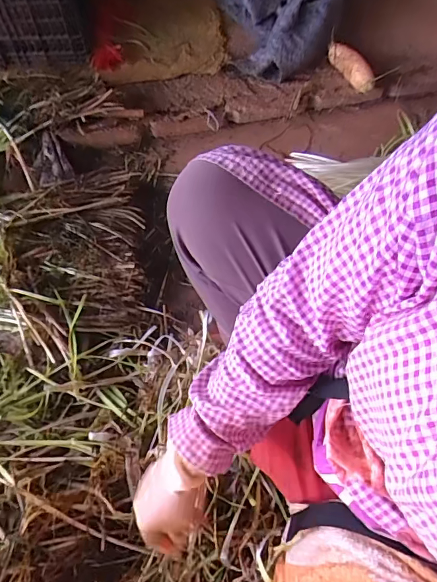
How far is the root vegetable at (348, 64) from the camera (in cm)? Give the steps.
Edge pixels: (330, 43), (373, 88)
Physical size ≈ 16.9 cm
Size in the image = √((373 - 330)² + (88 - 43)²) = 62 px
Focal length ≈ 430 px
Depth = focal length × physical size / size in the image = 430 × 16.9 / 62 = 117.2 cm
